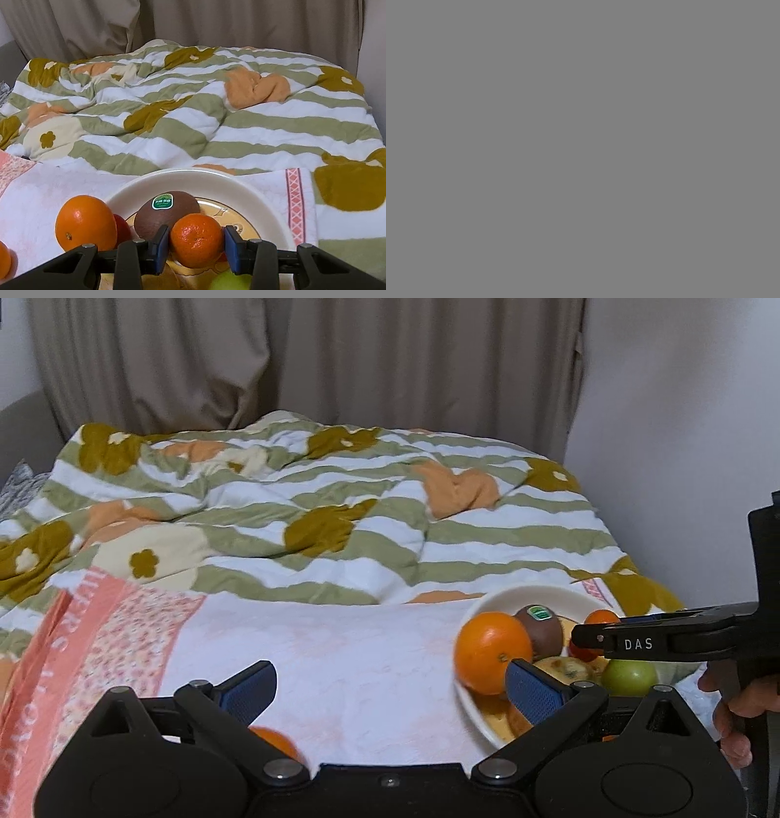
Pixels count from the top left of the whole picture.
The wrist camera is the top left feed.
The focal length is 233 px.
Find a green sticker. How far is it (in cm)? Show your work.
Pixel: (162, 202)
Endpoints: (152, 201), (173, 201)
Size in the image = 173 - 152 = 21 px
Actual size: about 1.8 cm
Depth = focal length * actual size / size in the image = 233 * 1.8 / 21 = 20.0 cm
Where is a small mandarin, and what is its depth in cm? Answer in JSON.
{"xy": [197, 240], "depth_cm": 12.5}
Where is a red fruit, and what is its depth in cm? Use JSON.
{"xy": [123, 230], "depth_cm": 20.8}
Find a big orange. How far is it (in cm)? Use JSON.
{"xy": [86, 223], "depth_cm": 16.3}
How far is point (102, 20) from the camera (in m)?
1.027
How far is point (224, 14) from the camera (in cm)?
98.2
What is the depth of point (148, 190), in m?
0.241
